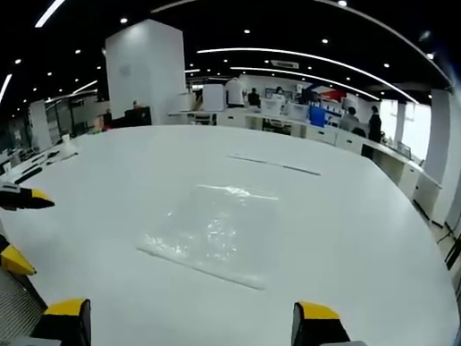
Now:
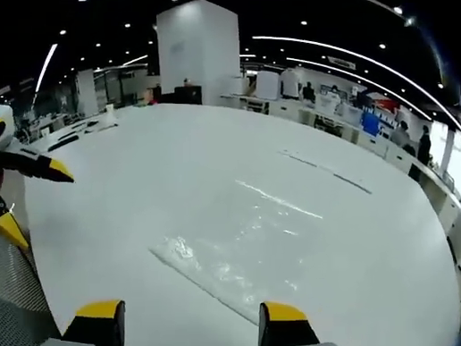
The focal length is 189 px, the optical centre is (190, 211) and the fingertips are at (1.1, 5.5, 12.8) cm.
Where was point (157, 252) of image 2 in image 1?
[145, 248]
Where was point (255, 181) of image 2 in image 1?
[213, 182]
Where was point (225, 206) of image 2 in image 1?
[192, 205]
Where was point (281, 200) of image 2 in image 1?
[240, 194]
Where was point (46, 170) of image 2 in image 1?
[28, 200]
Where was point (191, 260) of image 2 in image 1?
[175, 249]
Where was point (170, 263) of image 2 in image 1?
[159, 255]
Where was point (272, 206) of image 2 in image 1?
[232, 200]
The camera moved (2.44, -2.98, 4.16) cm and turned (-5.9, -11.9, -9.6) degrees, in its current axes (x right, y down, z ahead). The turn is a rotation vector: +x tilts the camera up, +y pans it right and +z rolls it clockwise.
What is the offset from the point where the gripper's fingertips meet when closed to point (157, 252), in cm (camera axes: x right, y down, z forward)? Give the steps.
Same point in image 1: (145, 248)
Lens distortion: small
Corrected for the turn = (145, 248) rotated by (5.9, 11.9, 9.6) degrees = (182, 223)
Disparity in y = 223 − 252 = -29 px
Pixels from centre = 223 − 211 = 12 px
Depth = (focal length × move down − pixels from centre × move ahead) ÷ disparity = (189 × (-2.98) − 12 × 4.16) ÷ (-29) = (-563.22 − 49.92) ÷ (-29) = -613.14 ÷ (-29) = 21.1 cm
Right of the camera = (x − centre x) × depth ÷ focal length = (157 − 190) × 21.1 ÷ 189 = -3.7 cm
Down from the camera = (y − centre y) × depth ÷ focal length = (252 − 211) × 21.1 ÷ 189 = 4.6 cm
Offset = (right, down, depth) − fingertips = (-3.7, 4.6, 21.1) − (1.1, 5.5, 12.8) = (-4.8, -0.9, 8.3) cm
Would the fingertips close on that exact spot? no
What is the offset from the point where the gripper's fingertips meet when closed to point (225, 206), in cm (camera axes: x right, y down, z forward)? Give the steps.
Same point in image 1: (192, 205)
Lens distortion: small
Corrected for the turn = (192, 205) rotated by (5.9, 11.9, 9.6) degrees = (235, 189)
Disparity in y = 189 − 206 = -17 px
Pixels from centre = 189 − 211 = -22 px
Depth = (focal length × move down − pixels from centre × move ahead) ÷ disparity = (189 × (-2.98) − (-22) × 4.16) ÷ (-17) = (-563.22 − (-91.52)) ÷ (-17) = -471.7 ÷ (-17) = 27.7 cm
Right of the camera ≈ 5.3 cm
Down from the camera ≈ -0.8 cm
Offset = (right, down, depth) − fingertips = (5.3, -0.8, 27.7) − (1.1, 5.5, 12.8) = (4.2, -6.3, 14.9) cm
Would the fingertips close on that exact spot? no
